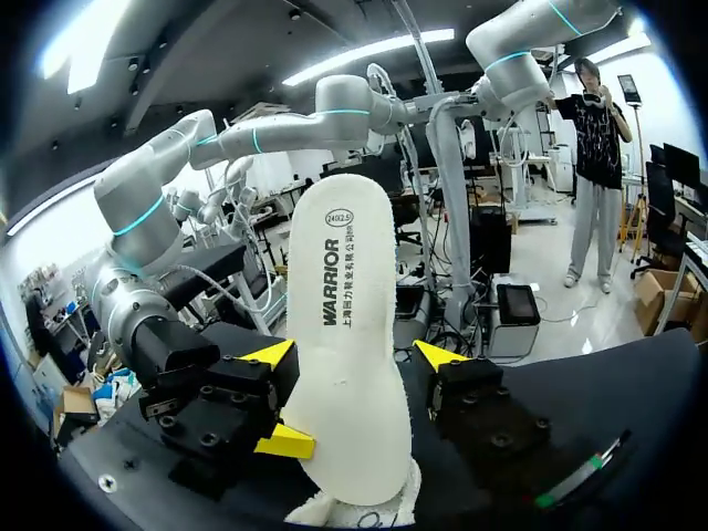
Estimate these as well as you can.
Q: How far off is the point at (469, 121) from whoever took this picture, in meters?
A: about 0.745 m
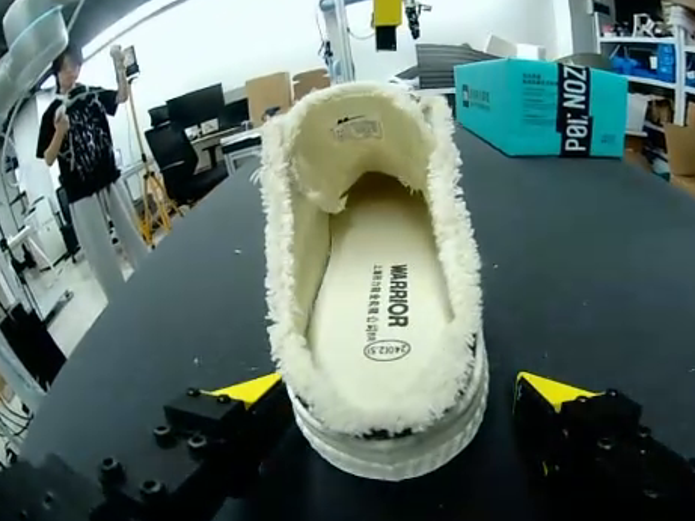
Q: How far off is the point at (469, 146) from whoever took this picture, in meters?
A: about 0.465 m
